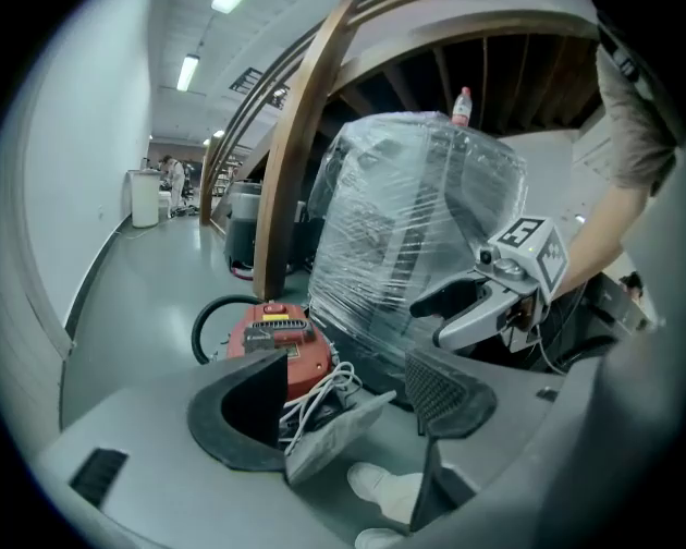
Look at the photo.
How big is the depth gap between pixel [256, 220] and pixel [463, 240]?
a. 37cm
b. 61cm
b

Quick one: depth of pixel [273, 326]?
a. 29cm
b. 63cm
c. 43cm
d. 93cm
a

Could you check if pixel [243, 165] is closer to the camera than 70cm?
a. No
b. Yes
a

